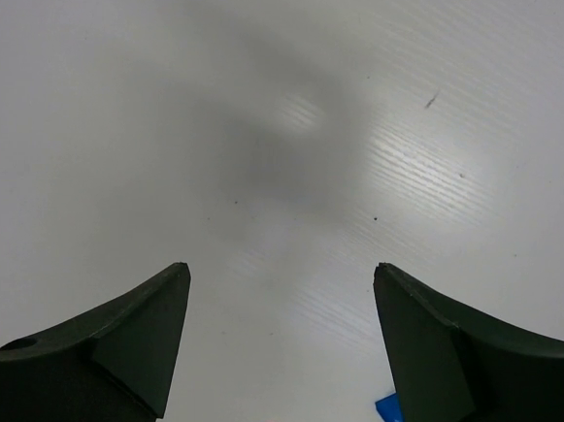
Relative to the camera, is the surface at <338, 411> farther off than the surface at <340, 213>?
Options: No | Yes
Yes
what's the real distance the surface at <340, 213> to the surface at <80, 75>
Options: 131 millimeters | 219 millimeters
219 millimeters
Between the surface at <392, 2> and the surface at <338, 117>, what's the distance?
Options: 117 millimeters | 38 millimeters | 80 millimeters | 55 millimeters
80 millimeters
how far away is the surface at <248, 232> from the camera in this shot
Options: 493 millimeters | 302 millimeters
302 millimeters
So how far away from us is the surface at <503, 102> in this picture?
Options: 128 millimeters | 181 millimeters | 254 millimeters | 358 millimeters
254 millimeters
Can you tell how far the surface at <80, 75> is from the camera?
Options: 284 millimeters | 148 millimeters
284 millimeters
